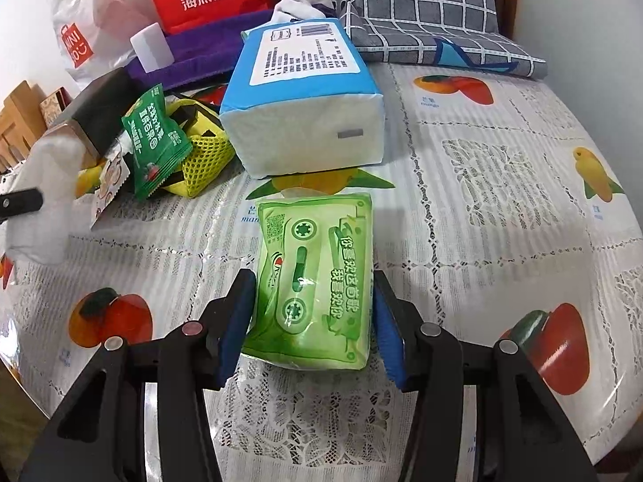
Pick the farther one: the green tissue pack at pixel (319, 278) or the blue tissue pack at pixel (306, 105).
The blue tissue pack.
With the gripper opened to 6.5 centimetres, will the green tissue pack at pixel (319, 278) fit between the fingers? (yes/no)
Yes.
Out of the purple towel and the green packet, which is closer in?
The green packet.
